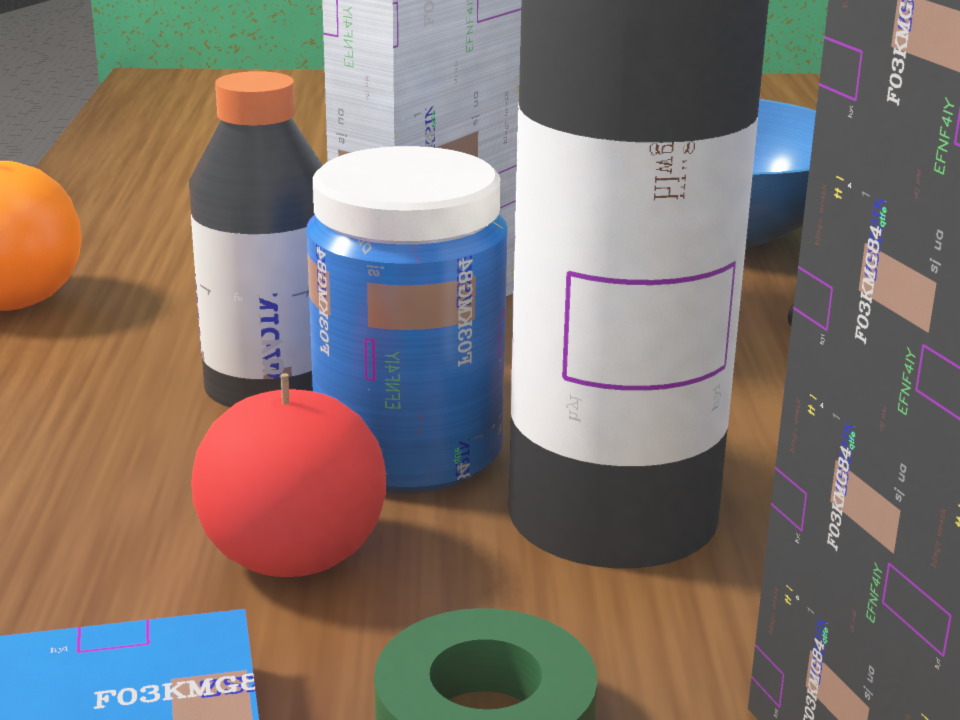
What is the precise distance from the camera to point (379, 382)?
523mm

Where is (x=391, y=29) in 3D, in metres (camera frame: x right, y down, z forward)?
(-0.035, -0.131, 0.591)

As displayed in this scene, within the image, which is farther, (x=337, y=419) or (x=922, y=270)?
(x=337, y=419)

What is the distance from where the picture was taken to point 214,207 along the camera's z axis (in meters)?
0.571

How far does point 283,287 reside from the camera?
0.583 m

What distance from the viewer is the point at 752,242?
76.4 cm

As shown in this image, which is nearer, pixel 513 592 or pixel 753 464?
pixel 513 592

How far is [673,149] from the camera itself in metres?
0.442

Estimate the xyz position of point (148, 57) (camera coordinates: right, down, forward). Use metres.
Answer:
(-0.243, -0.221, 1.088)

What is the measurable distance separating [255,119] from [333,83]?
64 mm

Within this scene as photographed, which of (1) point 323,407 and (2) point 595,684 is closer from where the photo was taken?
(2) point 595,684

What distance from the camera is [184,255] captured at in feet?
2.488

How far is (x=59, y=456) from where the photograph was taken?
0.570 meters

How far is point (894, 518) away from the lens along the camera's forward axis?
0.356 m

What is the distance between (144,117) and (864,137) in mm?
714

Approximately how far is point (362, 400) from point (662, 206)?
0.139 metres
